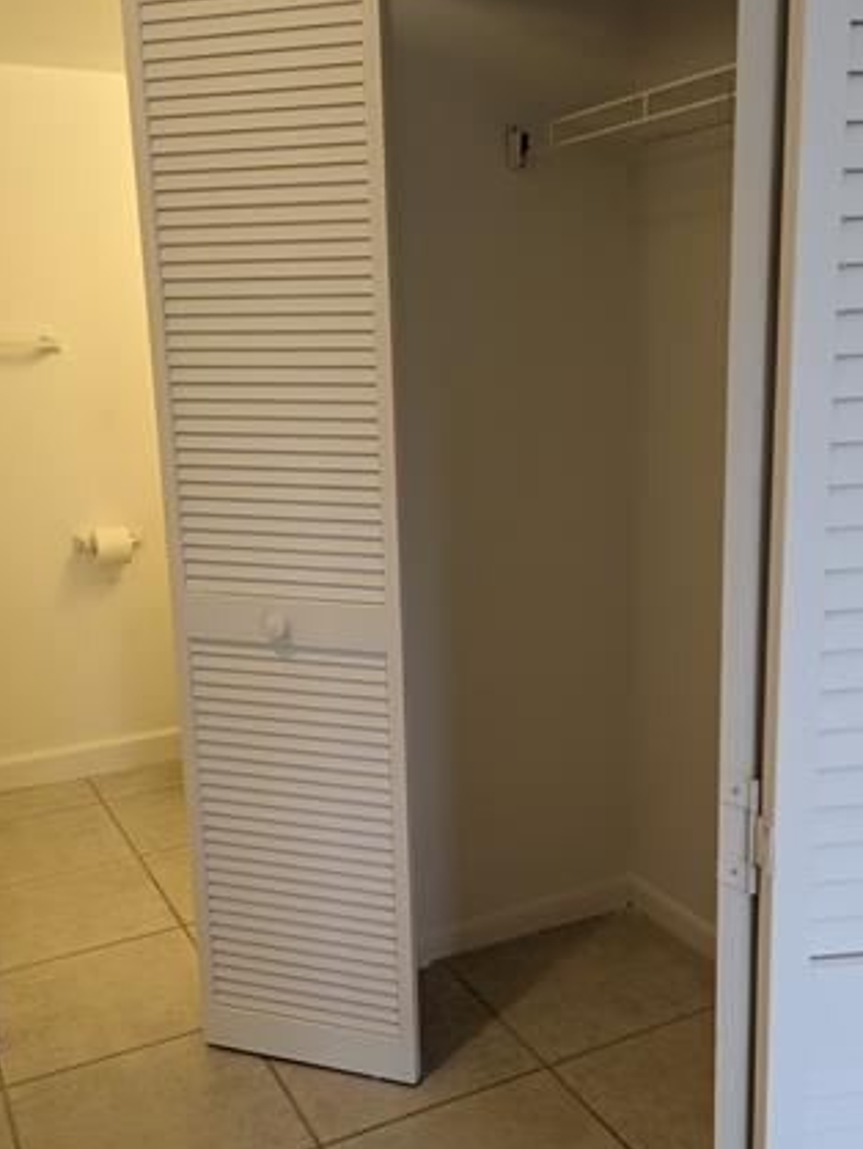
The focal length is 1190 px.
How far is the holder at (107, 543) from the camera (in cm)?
367.5
